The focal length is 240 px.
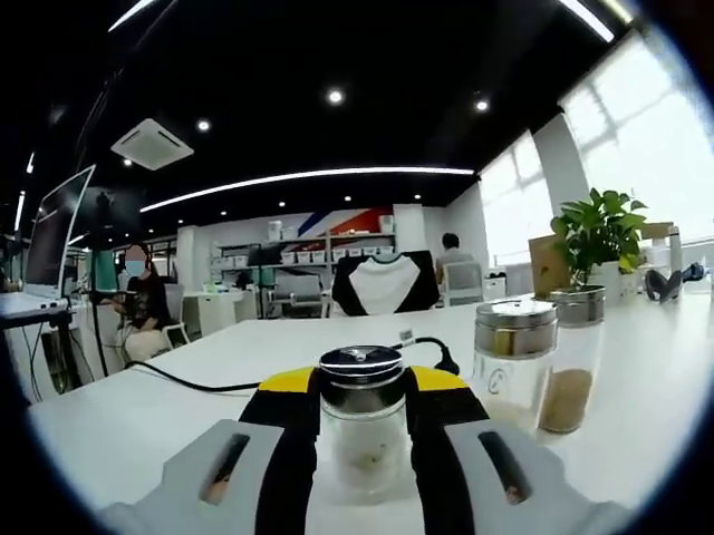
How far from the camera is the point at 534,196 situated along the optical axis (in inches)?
94.66

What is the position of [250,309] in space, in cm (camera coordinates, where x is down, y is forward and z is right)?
(73.0, 351.0, -188.4)

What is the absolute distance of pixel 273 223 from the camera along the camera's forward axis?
192.99 inches

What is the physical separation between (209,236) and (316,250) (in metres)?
2.767

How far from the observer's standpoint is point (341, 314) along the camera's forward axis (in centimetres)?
100.1

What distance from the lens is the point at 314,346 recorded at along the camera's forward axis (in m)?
0.495

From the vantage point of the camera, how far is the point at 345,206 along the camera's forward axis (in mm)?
5235

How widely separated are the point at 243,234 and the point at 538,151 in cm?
576.5

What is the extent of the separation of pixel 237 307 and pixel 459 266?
3.103 m

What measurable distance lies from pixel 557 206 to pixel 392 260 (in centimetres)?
239.9

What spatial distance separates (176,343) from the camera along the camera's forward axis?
63.66 inches

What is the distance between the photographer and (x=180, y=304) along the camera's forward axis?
157.8 centimetres

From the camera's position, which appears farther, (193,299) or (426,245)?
(426,245)

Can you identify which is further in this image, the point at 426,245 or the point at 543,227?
the point at 426,245

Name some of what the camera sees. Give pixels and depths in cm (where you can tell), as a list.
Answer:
- upright seasoning bottle [362,429]: 8.5 cm
- white table [133,418]
- counter [625,412]

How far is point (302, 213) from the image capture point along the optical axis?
17.081 feet

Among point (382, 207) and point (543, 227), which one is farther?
point (382, 207)

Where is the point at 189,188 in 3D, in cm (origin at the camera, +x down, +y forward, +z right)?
(-151.4, 352.4, -348.4)
